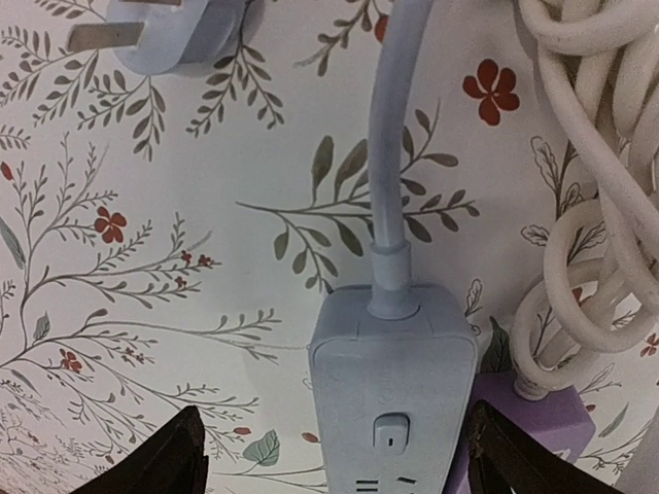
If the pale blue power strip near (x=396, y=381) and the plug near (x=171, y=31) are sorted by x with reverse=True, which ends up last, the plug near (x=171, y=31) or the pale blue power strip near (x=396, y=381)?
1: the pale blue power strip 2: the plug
2: the plug

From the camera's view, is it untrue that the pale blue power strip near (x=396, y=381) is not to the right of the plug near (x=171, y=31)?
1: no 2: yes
2: yes

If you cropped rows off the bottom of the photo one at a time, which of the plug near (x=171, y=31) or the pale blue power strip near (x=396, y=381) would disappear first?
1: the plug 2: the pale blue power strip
2: the pale blue power strip

